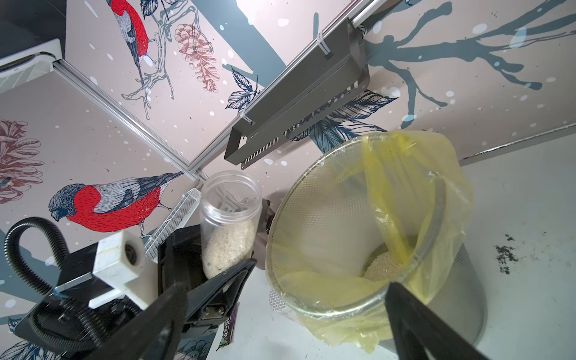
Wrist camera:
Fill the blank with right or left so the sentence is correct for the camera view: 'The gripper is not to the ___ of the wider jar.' left
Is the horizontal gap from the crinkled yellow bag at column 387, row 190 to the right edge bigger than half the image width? no
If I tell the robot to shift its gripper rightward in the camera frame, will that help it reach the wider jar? no
